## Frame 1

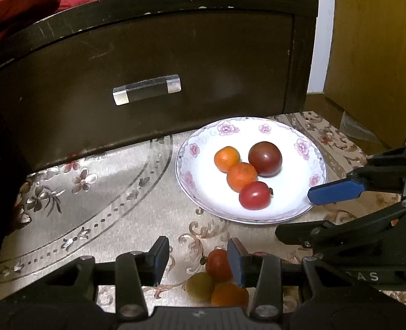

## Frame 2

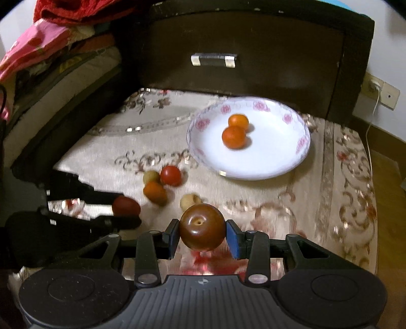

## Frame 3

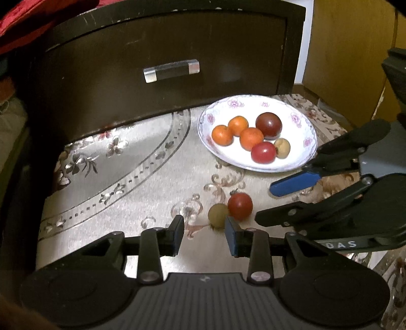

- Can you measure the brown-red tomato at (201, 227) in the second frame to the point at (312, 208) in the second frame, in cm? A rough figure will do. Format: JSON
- {"answer_cm": 15}
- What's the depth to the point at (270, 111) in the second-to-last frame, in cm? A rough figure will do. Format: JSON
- {"answer_cm": 29}
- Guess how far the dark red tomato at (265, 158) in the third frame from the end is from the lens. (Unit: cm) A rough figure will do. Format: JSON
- {"answer_cm": 26}
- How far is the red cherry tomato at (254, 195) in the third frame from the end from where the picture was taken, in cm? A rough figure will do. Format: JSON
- {"answer_cm": 23}
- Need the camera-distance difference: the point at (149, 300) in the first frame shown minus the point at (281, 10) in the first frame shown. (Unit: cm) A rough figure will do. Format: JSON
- {"answer_cm": -8}
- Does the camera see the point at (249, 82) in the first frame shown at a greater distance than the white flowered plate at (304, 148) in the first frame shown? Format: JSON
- {"answer": true}
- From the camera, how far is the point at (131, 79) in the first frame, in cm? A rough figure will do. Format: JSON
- {"answer_cm": 28}
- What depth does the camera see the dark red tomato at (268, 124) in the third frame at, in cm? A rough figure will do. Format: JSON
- {"answer_cm": 25}
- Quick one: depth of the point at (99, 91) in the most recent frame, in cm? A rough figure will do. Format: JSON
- {"answer_cm": 26}
